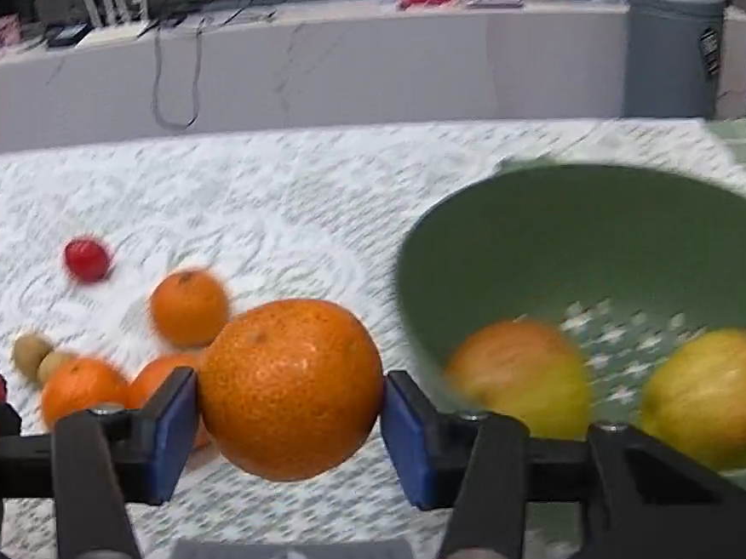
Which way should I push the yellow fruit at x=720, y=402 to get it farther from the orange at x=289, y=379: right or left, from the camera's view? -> right
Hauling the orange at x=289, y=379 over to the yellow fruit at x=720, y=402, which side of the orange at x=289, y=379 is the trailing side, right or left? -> left
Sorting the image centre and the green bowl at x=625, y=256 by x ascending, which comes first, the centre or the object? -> the centre
